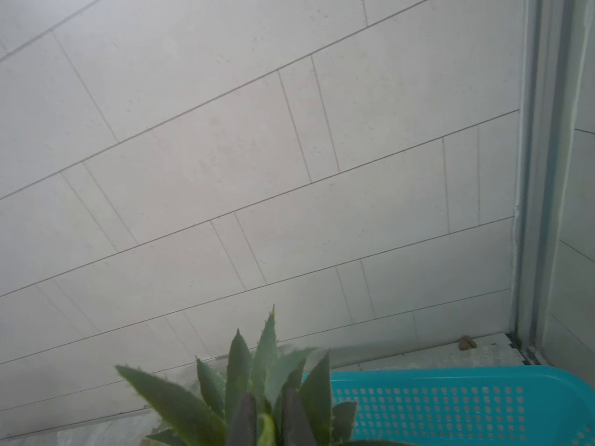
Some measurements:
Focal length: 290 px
pixel (105, 281) depth from viewpoint ... 16.8 inches
true distance pixel (105, 281) to pixel (396, 408) ... 18.0 inches
measured depth of pixel (325, 75) ... 13.3 inches
pixel (396, 408) distance to camera ... 15.5 inches
depth at pixel (528, 118) ... 13.9 inches
farther from camera (pixel (198, 98) vs pixel (168, 217)) ... pixel (168, 217)
depth at pixel (240, 246) ... 16.5 inches
